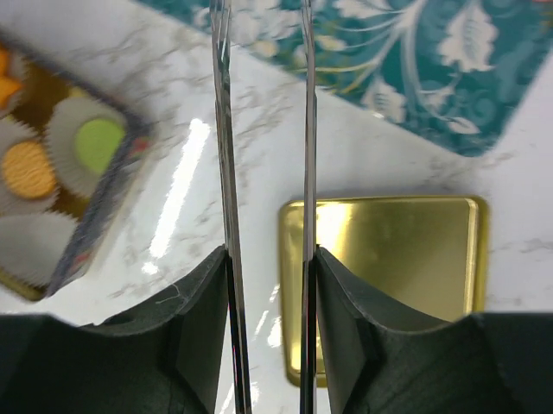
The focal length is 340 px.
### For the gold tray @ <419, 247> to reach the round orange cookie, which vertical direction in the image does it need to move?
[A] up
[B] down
A

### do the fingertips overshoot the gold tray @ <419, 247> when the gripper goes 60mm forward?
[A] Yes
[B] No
B

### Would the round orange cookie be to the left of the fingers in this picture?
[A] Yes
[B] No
A

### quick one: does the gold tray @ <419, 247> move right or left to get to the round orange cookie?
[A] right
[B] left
B

